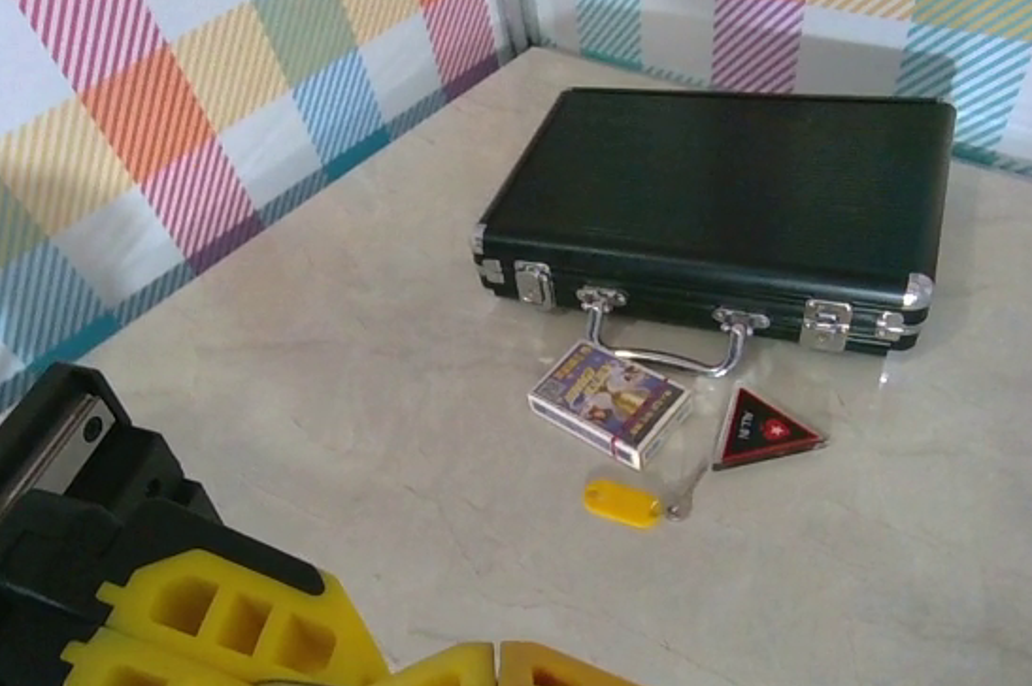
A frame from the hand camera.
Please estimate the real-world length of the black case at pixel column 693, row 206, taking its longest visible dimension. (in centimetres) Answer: It comes to about 28.8 centimetres.
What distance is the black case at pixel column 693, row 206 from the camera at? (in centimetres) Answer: 49.7 centimetres, roughly.
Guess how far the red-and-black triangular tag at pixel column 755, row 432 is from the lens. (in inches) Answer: Maybe 17.6 inches.
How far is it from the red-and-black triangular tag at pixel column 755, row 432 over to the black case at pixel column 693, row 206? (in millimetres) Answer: approx 161 millimetres
